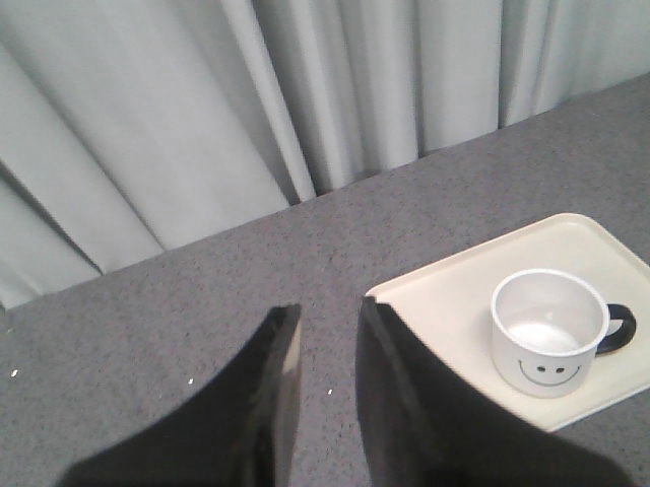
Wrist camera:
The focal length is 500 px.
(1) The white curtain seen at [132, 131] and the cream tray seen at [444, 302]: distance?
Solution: 41.7 centimeters
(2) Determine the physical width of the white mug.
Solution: 11.7 centimeters
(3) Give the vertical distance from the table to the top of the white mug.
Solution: 9.4 centimeters
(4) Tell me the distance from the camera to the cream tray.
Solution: 56.6 centimeters
